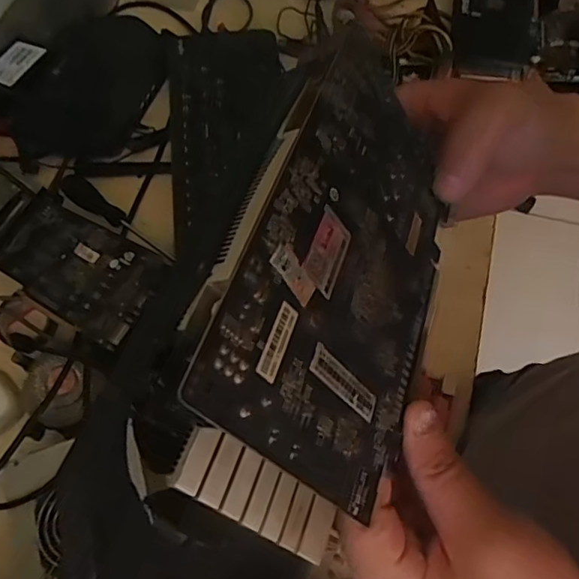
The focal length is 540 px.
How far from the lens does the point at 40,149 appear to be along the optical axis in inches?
25.47

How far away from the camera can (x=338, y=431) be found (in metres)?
0.182

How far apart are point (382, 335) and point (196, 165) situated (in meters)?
0.454

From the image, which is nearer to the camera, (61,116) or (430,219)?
(430,219)

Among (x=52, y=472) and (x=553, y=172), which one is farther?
(x=52, y=472)

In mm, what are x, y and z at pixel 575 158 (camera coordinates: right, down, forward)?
(153, -70, 283)

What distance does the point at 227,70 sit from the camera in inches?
25.79

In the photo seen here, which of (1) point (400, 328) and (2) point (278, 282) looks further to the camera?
(1) point (400, 328)

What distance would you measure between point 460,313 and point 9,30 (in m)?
0.638

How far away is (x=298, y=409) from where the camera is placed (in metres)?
0.168

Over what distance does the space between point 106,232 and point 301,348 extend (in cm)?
44.6

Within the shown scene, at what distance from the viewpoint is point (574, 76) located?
1.225 metres

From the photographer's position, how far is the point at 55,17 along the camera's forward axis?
2.216ft

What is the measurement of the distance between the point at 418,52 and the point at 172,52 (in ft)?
0.999

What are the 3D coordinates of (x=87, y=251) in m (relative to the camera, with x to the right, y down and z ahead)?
(-0.209, -0.039, 0.559)

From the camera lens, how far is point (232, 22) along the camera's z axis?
0.718m

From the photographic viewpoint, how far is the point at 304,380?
171 mm

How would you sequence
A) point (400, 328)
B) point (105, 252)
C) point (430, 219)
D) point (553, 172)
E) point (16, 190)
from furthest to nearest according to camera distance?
1. point (16, 190)
2. point (105, 252)
3. point (553, 172)
4. point (430, 219)
5. point (400, 328)

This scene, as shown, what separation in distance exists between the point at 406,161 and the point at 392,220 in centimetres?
3.4

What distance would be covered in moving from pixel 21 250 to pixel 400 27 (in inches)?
20.30

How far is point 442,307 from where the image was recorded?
1.946ft

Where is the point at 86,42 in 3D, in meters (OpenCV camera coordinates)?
(-0.255, -0.311, 0.675)

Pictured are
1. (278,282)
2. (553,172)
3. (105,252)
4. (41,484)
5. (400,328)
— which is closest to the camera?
(278,282)
